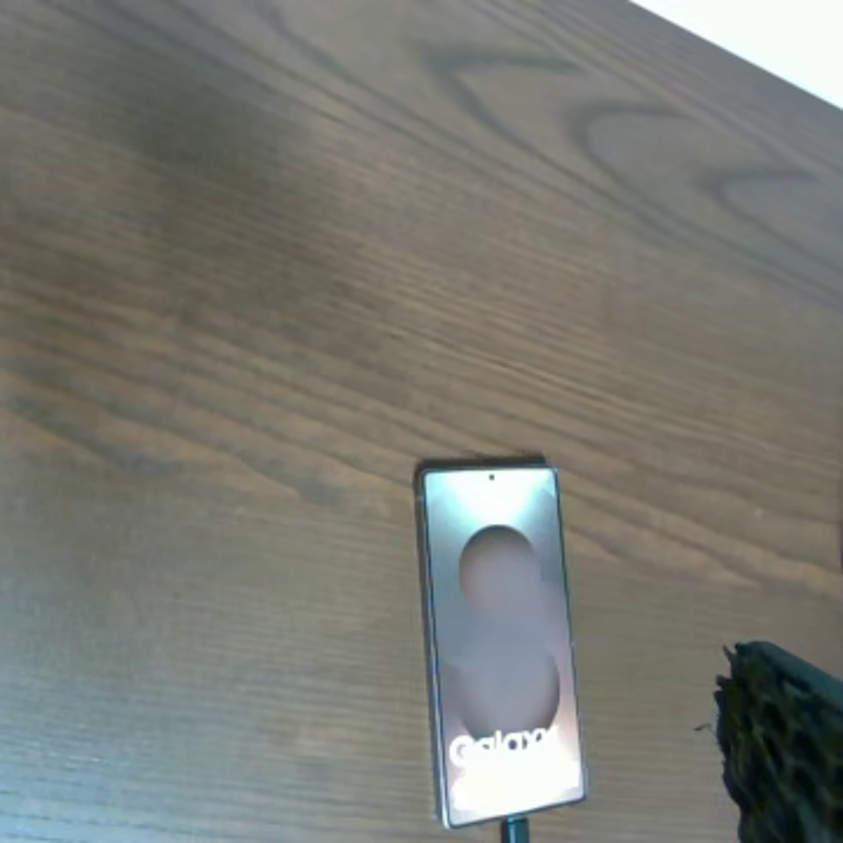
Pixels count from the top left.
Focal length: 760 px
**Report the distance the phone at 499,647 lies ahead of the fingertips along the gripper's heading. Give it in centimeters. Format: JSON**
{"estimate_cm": 20.5}

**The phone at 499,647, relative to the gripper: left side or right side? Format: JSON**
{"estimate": "right"}

